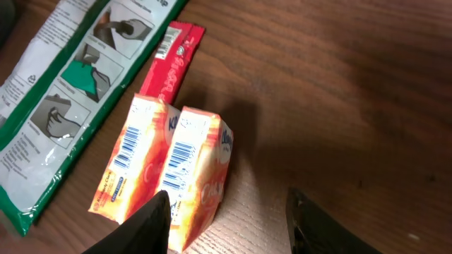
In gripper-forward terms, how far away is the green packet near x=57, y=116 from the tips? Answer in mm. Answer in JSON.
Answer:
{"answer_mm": 110}
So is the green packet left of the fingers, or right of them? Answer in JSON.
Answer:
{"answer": "left"}
